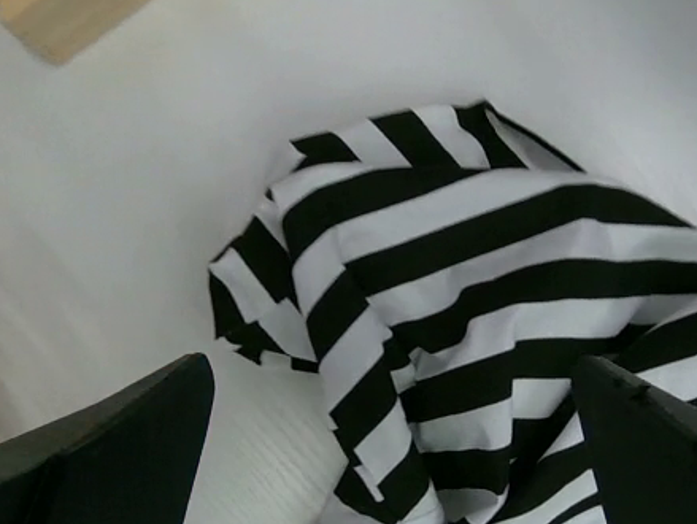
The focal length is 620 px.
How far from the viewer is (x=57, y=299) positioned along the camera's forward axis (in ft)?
1.16

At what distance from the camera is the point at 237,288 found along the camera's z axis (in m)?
0.31

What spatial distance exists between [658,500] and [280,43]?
0.32 meters

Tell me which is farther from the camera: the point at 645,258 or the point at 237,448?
the point at 237,448

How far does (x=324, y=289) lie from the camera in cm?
27.7

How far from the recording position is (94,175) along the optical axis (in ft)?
1.18

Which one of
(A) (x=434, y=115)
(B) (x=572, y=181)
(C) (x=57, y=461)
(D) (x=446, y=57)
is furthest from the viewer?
(D) (x=446, y=57)

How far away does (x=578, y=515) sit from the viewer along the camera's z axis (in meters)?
0.28

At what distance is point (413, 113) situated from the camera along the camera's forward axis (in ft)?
1.06

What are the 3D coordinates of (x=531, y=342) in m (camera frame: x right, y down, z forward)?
(0.083, 0.036, 0.272)

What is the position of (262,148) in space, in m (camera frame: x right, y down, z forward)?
(-0.047, -0.063, 0.353)

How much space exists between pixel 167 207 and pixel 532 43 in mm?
225

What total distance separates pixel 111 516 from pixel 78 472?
0.01 m

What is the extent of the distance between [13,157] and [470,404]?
0.28 m

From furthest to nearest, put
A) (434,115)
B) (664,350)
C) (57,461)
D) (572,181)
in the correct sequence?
(434,115)
(572,181)
(664,350)
(57,461)

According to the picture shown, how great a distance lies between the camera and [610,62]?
346mm

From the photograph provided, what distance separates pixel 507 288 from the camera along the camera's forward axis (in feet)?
0.90

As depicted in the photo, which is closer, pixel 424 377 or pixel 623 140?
pixel 424 377

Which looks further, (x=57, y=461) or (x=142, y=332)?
(x=142, y=332)

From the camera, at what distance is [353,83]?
35.4 centimetres

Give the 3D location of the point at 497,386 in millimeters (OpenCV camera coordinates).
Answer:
(64, 53, 257)

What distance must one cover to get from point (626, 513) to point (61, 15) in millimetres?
344

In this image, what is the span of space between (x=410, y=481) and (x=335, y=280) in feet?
0.32
